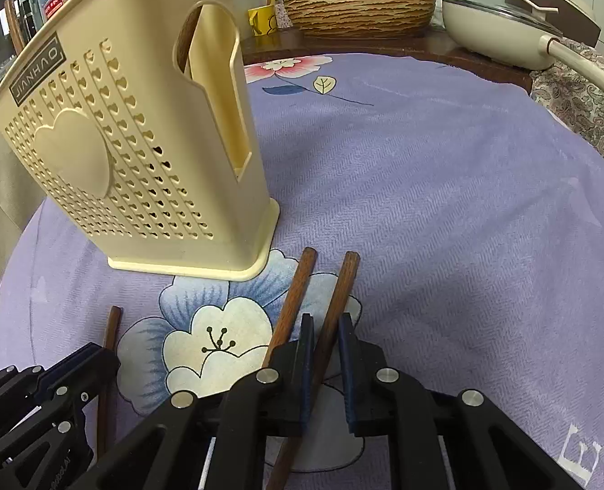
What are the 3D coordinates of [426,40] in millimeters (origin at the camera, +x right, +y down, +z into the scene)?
(274, -474, 463)

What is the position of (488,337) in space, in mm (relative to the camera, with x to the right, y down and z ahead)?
(86, 43, 103)

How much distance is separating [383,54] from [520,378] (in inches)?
21.58

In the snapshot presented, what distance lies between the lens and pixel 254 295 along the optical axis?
14.3 centimetres

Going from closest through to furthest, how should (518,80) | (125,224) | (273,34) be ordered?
(125,224)
(518,80)
(273,34)

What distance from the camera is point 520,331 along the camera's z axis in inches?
3.89

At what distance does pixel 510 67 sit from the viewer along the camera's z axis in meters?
0.351

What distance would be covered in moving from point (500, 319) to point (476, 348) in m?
0.021

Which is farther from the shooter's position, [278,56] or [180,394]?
[278,56]

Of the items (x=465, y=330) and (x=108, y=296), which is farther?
(x=108, y=296)

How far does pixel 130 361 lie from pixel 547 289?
238 millimetres

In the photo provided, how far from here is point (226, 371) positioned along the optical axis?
12.1cm

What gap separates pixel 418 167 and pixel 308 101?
0.520 ft

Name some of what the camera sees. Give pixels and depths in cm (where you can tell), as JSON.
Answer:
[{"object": "long handle", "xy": [588, 70]}, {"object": "yellow cup", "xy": [263, 21], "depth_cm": 67.7}, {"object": "woven basket", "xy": [361, 7]}, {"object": "round table", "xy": [483, 229], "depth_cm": 13.6}]

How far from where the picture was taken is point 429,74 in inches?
11.64

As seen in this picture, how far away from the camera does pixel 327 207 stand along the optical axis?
17.3 cm

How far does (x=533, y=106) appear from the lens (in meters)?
0.201

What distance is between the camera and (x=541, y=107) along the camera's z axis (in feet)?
0.651
